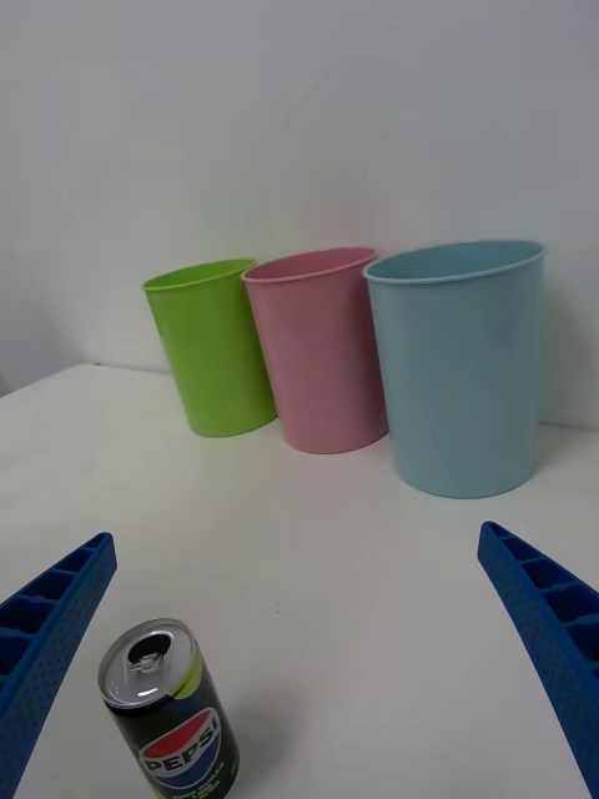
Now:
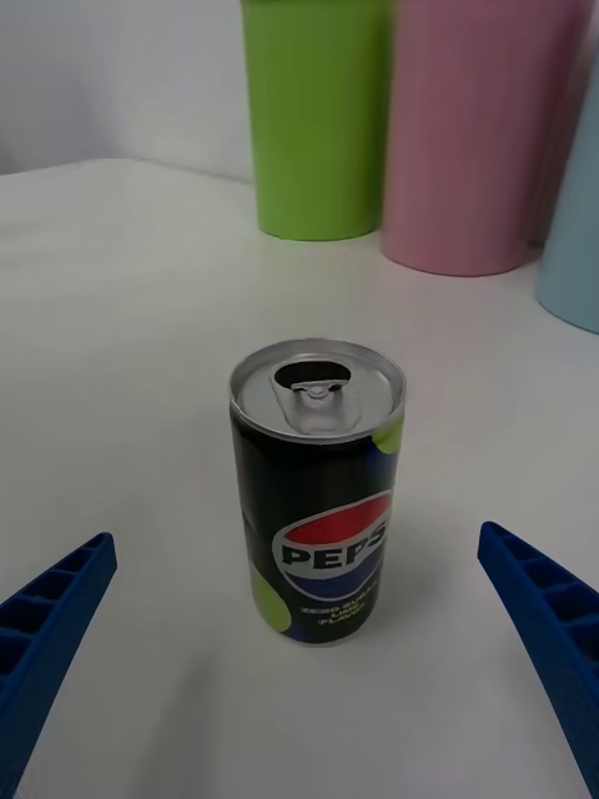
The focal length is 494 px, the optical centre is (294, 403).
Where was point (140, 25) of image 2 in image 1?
[81, 274]
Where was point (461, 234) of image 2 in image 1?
[329, 424]
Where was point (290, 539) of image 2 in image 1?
[146, 756]
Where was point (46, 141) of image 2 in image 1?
[19, 356]
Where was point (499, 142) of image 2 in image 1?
[334, 363]
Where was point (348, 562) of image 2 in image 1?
[187, 761]
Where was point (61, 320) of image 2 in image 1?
[30, 559]
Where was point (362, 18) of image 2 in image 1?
[225, 288]
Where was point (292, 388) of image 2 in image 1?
[135, 664]
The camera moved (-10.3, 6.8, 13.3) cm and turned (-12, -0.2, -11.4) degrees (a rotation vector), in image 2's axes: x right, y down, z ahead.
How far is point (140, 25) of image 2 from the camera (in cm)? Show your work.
In image 1: (81, 274)
Lens distortion: too large to triangulate
Depth by eye ≈ 78.5 cm
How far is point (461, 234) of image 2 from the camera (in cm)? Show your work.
In image 1: (329, 424)
Lens distortion: small
Without the rotation = (329, 424) rotated by (12, 0.2, 11.4) degrees = (337, 327)
Parallax in x = 337 − 461 = -124 px
Pixels from centre = 337 − 294 = 43 px
Depth = (focal length × move right − pixels from centre × move ahead) / parallax = (494 × (-10.3) − 43 × 13.3) / (-124) = (-5088.2 − 571.9) / (-124) = -5660.1 / (-124) = 45.6 cm
